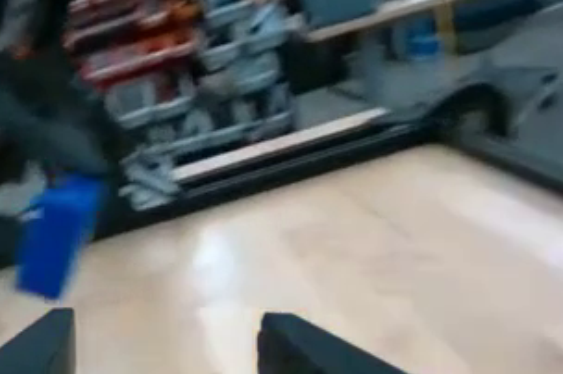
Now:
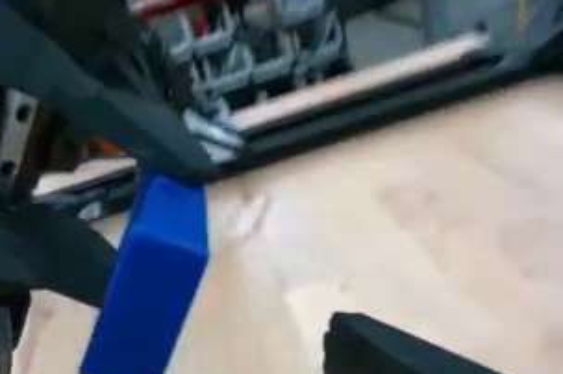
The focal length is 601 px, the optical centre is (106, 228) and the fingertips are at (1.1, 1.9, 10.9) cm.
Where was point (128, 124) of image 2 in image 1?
[52, 143]
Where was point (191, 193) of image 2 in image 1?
[92, 182]
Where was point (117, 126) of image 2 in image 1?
[44, 145]
